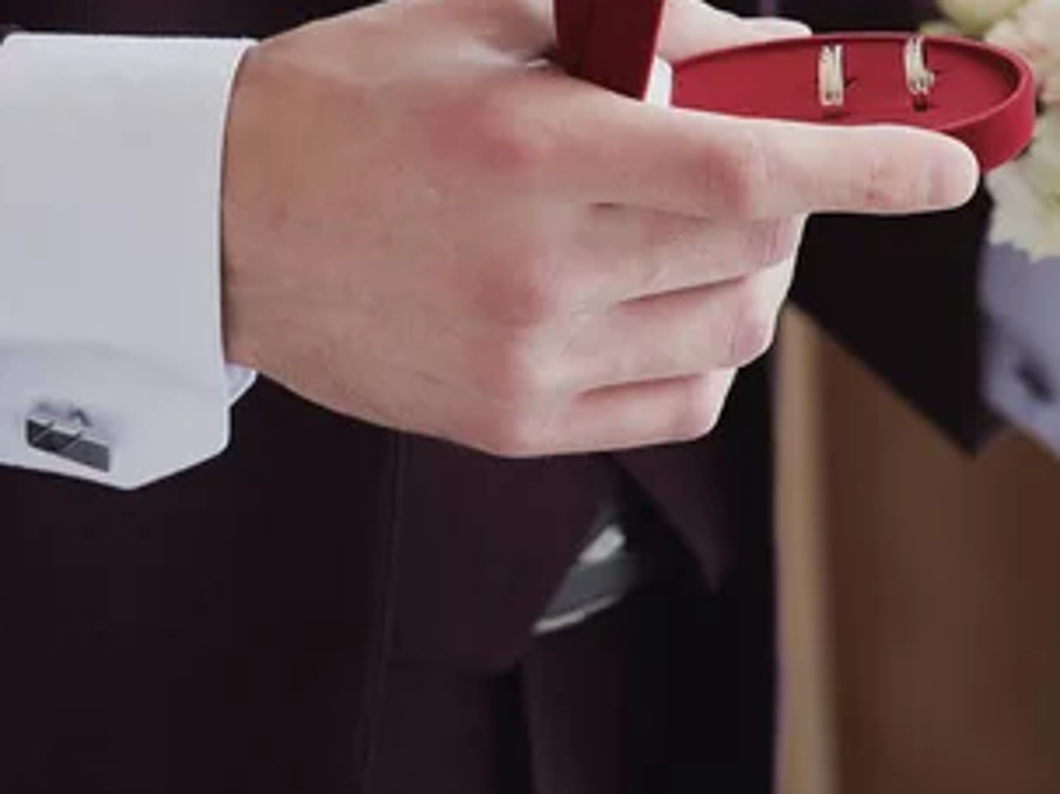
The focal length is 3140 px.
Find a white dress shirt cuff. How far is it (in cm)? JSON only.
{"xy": [89, 260], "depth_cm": 63.9}
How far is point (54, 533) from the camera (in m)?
0.748
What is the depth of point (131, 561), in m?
0.757
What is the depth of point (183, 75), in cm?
63.7
